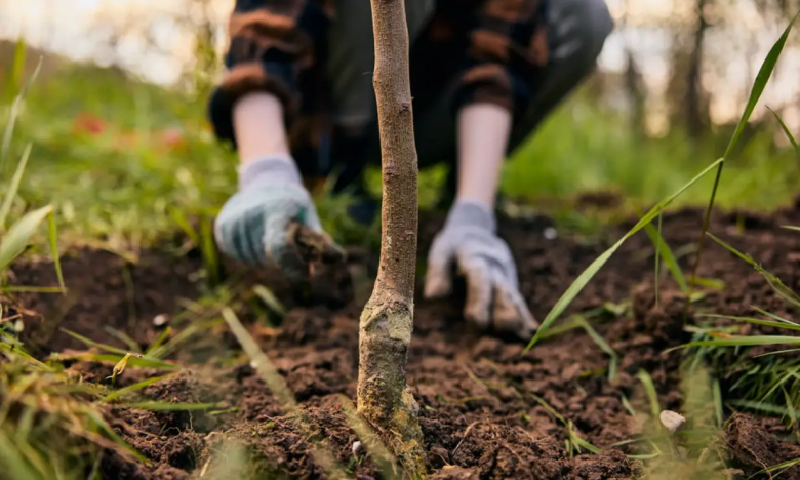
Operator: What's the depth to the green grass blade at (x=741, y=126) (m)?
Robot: 0.672 m or so.
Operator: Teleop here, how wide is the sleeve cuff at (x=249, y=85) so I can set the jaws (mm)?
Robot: About 116 mm across.
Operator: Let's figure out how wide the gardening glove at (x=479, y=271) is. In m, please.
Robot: About 0.111 m.
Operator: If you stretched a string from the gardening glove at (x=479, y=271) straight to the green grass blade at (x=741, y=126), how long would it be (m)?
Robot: ~0.345 m
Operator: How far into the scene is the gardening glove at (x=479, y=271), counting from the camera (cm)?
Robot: It's about 92.9 cm away.
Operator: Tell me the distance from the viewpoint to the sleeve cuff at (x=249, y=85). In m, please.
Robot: The camera is 0.986 m from the sleeve cuff at (x=249, y=85).
